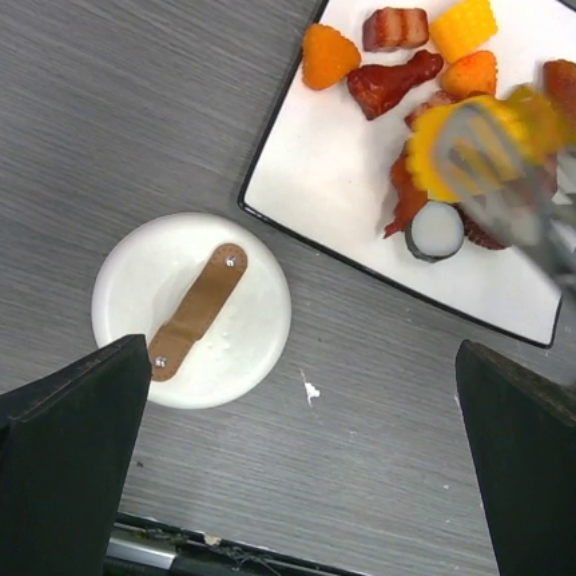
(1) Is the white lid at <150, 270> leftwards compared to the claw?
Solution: yep
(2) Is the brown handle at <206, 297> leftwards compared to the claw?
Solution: yep
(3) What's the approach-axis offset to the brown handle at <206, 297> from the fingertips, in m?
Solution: ~0.082 m
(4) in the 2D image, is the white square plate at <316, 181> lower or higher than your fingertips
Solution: higher
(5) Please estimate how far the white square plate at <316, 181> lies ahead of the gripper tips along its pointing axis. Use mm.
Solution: ~156 mm
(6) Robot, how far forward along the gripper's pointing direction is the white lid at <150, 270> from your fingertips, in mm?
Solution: ~98 mm
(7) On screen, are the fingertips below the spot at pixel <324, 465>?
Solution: nope
